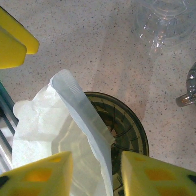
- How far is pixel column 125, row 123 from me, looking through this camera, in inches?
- Approx. 5.8 inches.
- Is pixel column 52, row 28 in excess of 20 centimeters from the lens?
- Yes.
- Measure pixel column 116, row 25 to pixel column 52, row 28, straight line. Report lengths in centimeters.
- Approx. 14.4 centimeters.
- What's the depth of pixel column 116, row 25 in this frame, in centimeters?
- Approx. 32.6 centimeters.
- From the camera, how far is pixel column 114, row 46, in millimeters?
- Approx. 321 millimeters.
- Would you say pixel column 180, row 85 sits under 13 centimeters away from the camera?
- No.
